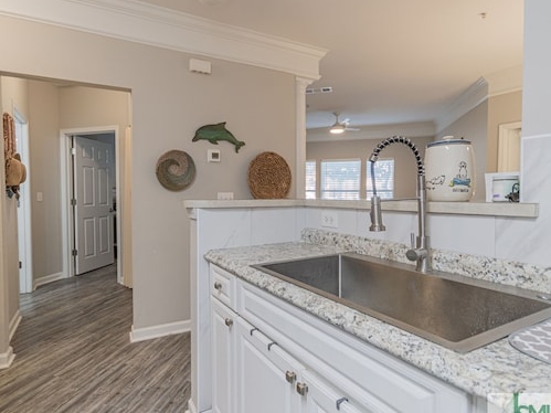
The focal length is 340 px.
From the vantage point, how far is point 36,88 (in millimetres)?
3843

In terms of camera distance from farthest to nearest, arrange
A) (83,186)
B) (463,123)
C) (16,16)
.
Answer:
(463,123) > (83,186) > (16,16)

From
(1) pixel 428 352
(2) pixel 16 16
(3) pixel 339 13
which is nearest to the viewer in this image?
(1) pixel 428 352

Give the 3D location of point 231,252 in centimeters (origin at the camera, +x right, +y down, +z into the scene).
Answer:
(-21, 21, 160)

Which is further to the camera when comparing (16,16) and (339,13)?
(339,13)

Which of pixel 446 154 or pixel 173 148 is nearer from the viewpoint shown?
pixel 446 154

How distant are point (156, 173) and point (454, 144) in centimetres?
215

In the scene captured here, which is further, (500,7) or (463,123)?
(463,123)

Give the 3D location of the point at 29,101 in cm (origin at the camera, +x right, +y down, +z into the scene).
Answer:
(-283, -121, 373)

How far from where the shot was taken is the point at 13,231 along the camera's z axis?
9.64 feet

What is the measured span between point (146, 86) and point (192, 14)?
70 cm

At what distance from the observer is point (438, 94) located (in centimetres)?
550

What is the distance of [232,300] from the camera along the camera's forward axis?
139 cm

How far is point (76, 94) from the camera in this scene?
4.14 meters

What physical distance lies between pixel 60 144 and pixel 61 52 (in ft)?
7.56

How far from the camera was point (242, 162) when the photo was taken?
317cm

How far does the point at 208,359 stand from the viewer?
167 cm

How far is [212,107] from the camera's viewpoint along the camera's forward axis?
2.99 metres

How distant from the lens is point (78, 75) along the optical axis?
2.40 meters

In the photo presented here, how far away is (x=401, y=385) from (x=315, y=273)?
32.8 inches

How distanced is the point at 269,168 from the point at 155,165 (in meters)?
1.07

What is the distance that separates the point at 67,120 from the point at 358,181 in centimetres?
620

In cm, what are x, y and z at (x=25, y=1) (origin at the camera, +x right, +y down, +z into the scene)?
(-170, -139, 220)
